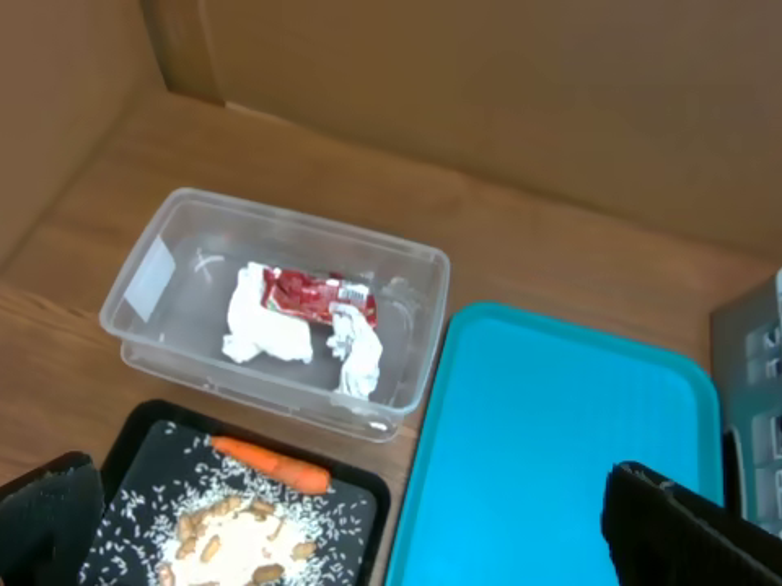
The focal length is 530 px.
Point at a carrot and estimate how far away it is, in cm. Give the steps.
Position in the image: (295, 472)
Opposite edges: (213, 446), (328, 485)
Apparent size = √((328 - 213)² + (485 - 446)²) = 121 px
True size ≈ 12.2 cm
Distance from the camera = focal length × true size / apparent size = 530 × 12.2 / 121 = 53.4 cm
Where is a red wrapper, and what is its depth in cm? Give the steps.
Position in the image: (298, 295)
Opposite edges: (266, 291), (374, 305)
Apparent size = √((374 - 266)² + (305 - 291)²) = 109 px
True size ≈ 12.1 cm
Distance from the camera = focal length × true size / apparent size = 530 × 12.1 / 109 = 58.8 cm
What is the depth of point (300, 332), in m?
0.583
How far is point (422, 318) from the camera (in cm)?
59.5
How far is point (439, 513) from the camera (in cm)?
52.1
